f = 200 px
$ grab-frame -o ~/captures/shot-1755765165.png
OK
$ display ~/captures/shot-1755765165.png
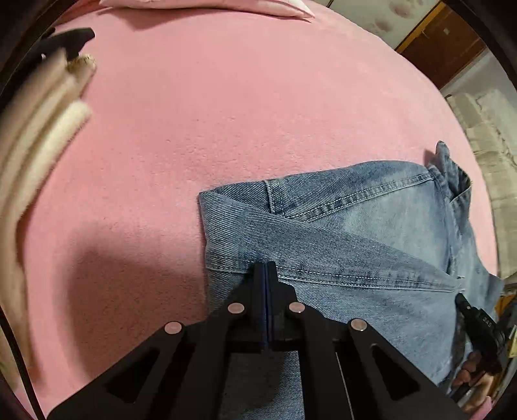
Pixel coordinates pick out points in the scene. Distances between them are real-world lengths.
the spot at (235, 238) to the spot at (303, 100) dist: 5 inches.
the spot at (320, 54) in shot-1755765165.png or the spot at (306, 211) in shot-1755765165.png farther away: The spot at (320, 54) in shot-1755765165.png.
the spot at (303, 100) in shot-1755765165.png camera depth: 5 inches.
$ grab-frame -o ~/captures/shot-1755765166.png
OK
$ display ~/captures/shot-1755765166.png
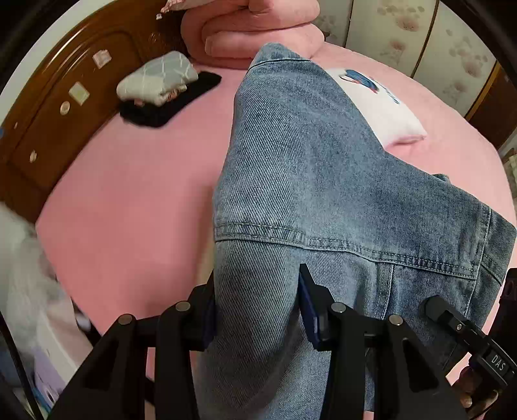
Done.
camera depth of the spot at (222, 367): 3 inches.
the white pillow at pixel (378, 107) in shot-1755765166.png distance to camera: 17 inches.
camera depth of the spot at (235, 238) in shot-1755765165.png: 4 inches.
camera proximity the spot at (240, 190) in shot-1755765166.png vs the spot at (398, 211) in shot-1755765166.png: The spot at (240, 190) in shot-1755765166.png.
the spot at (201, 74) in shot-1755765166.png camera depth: 26 inches.
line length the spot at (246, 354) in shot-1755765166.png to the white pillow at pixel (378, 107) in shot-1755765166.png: 26 inches.
